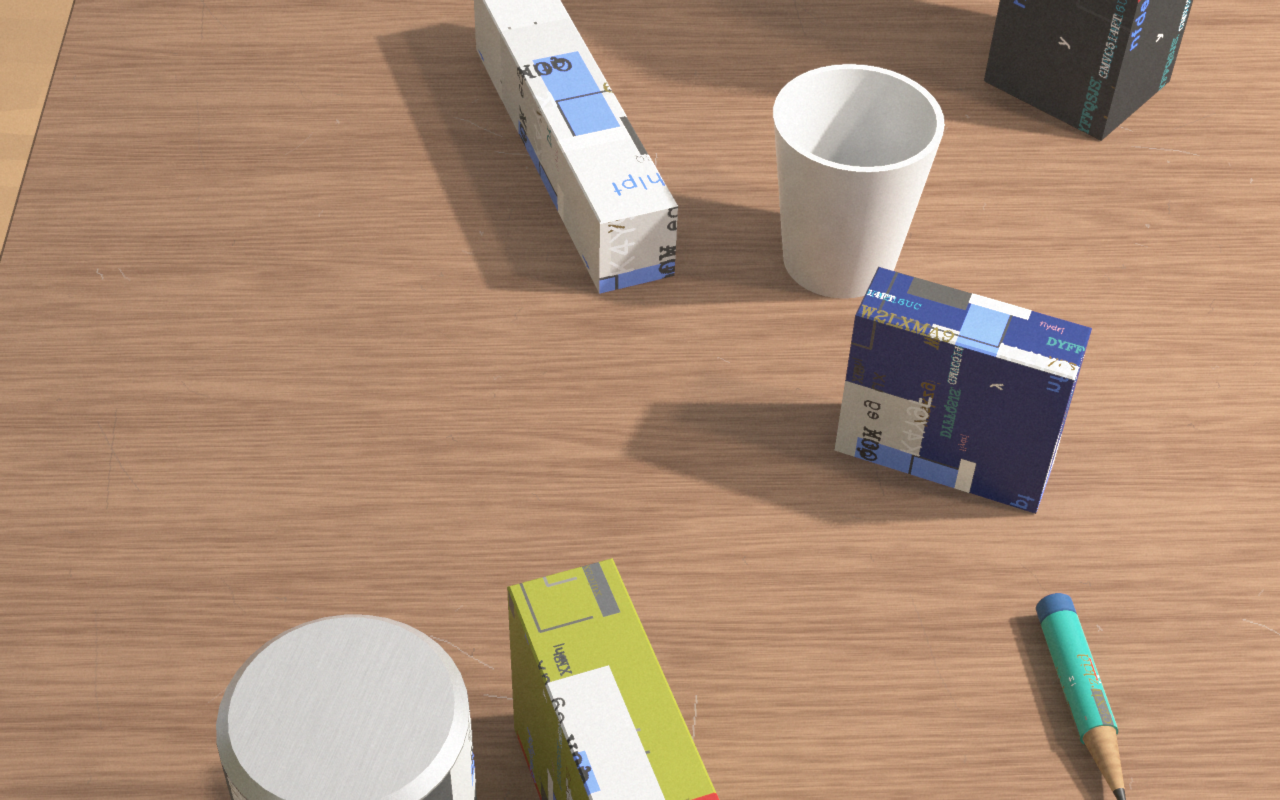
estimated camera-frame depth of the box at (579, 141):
823 millimeters
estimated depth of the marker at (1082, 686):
665 millimeters
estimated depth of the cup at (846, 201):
767 millimeters
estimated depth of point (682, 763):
555 millimeters
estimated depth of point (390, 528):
724 millimeters
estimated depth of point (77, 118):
893 millimeters
